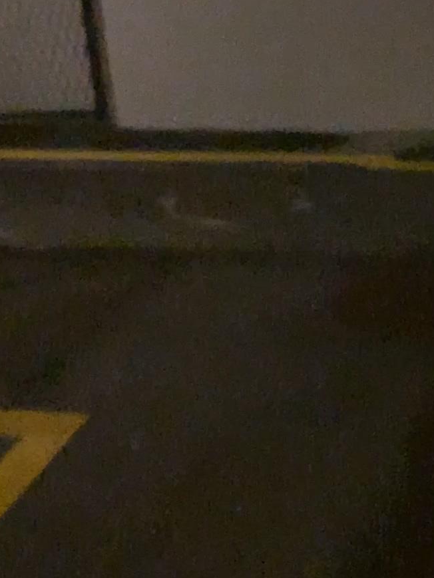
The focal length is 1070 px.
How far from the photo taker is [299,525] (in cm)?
270

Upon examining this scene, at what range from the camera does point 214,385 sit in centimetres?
351

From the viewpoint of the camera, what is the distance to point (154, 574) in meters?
2.58

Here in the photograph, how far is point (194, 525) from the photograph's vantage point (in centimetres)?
276

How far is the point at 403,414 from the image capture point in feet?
10.5

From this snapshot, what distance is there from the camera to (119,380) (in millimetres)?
3614

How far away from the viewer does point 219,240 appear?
4972mm

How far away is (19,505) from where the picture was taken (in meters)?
2.94
